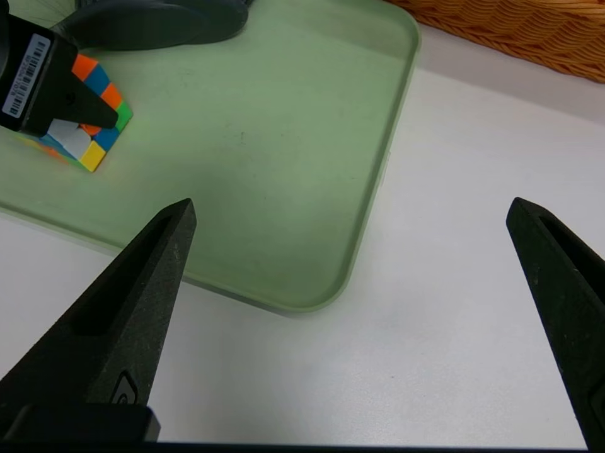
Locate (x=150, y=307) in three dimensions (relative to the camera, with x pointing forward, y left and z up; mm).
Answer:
(89, 33, -17)

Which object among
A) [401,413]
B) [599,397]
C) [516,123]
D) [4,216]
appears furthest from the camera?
[516,123]

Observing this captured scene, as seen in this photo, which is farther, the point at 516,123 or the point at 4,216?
the point at 516,123

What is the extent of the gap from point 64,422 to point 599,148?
1.281ft

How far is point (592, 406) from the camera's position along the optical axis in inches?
2.90

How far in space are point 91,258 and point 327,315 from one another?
166 mm

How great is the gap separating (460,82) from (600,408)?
316mm

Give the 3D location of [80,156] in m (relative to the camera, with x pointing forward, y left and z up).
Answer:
(0.281, 0.151, 0.047)

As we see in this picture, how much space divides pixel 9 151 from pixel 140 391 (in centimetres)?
29.8

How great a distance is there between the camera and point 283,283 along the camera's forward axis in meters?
0.28

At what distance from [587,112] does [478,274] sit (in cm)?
17.6

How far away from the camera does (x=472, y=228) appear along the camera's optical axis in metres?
0.30

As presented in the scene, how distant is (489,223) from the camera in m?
0.30

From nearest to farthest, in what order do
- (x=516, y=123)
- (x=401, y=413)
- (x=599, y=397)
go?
(x=599, y=397) < (x=401, y=413) < (x=516, y=123)

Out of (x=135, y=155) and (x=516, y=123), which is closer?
(x=135, y=155)

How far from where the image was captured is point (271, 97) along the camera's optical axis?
32.4cm

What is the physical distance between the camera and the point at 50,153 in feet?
0.99

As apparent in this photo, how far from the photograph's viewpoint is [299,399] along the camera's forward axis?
26.0 cm

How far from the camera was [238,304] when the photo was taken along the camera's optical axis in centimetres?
27.7

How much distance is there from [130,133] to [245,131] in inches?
3.37

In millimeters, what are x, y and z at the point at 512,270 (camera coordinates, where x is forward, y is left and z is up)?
(288, -151, -32)

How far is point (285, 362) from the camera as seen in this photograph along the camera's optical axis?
0.874 feet

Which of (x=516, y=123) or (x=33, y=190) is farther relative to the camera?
(x=516, y=123)
